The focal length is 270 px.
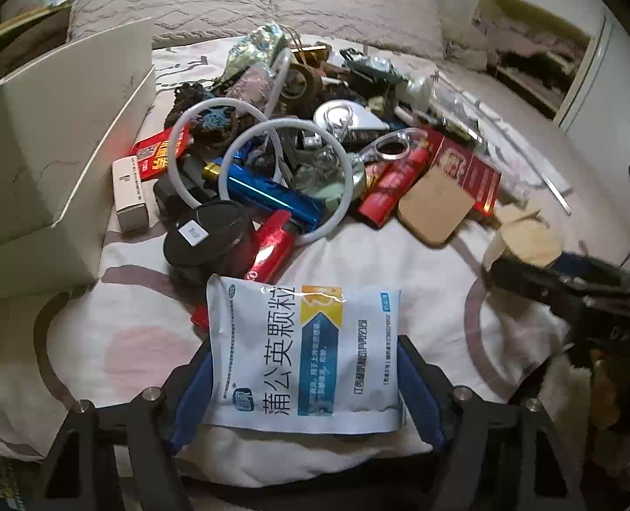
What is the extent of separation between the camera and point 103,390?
0.271 feet

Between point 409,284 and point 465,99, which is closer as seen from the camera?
point 409,284

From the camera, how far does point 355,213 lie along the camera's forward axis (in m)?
0.179

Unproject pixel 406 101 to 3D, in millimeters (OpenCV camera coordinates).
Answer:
(105, -177, 256)

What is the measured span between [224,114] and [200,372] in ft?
0.670

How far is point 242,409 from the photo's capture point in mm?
95

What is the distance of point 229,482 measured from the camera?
0.085 metres

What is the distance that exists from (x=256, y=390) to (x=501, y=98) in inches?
44.17

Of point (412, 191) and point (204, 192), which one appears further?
point (412, 191)

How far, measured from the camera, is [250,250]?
12.9cm

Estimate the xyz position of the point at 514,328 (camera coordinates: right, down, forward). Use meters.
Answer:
(0.131, 0.045, 0.135)

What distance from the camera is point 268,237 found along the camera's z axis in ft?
0.472

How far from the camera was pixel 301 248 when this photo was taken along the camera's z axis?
15.4cm

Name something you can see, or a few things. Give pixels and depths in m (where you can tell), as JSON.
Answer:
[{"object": "bed", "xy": [142, 346], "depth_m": 0.100}, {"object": "pale shoe box", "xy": [46, 155]}, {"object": "blue tube", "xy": [272, 198], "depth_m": 0.158}, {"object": "black round jar", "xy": [207, 237], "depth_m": 0.122}]

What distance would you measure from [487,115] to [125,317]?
0.623m

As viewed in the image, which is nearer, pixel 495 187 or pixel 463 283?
pixel 463 283

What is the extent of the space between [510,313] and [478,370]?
0.050m

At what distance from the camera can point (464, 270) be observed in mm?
156
